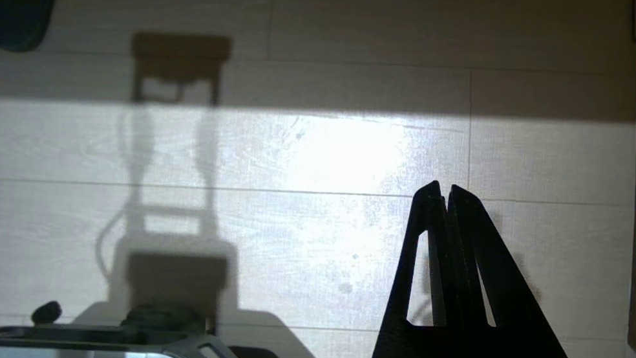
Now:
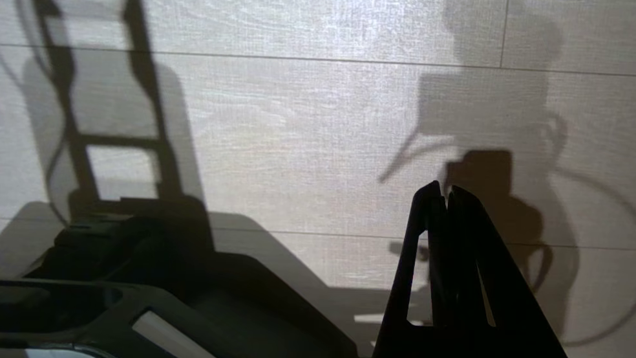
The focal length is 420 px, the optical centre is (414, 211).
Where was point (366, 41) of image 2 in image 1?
[375, 181]
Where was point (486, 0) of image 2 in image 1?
[455, 156]
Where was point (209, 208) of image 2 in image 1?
[242, 306]
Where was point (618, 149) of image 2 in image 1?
[561, 254]
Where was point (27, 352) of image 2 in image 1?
[126, 355]
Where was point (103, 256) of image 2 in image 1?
[163, 327]
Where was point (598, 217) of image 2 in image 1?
[555, 310]
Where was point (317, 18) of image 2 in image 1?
[342, 167]
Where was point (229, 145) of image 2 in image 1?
[268, 254]
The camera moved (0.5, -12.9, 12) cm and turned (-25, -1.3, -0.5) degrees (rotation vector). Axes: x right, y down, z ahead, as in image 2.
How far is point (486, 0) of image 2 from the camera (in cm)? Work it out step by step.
In image 1: (455, 156)
Lens distortion: small
Corrected for the turn = (455, 156) rotated by (25, 1.3, 0.5) degrees = (474, -56)
Shift in y = -56 - 0 = -56 px
Pixels from centre = -56 - 211 = -267 px
Depth = (focal length · move down - pixels from centre · move ahead) / shift = (420 · (-12.9) - (-267) · 12) / (-56) = (-5418 - (-3204)) / (-56) = -2214 / (-56) = 39.5 cm
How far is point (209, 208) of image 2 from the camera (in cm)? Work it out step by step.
In image 1: (242, 306)
Lens distortion: small
Corrected for the turn = (242, 306) rotated by (25, 1.3, 0.5) degrees = (253, 118)
Shift in y = 118 - 208 = -90 px
Pixels from centre = 118 - 211 = -93 px
Depth = (focal length · move down - pixels from centre · move ahead) / shift = (420 · (-12.9) - (-93) · 12) / (-90) = (-5418 - (-1116)) / (-90) = -4302 / (-90) = 47.8 cm
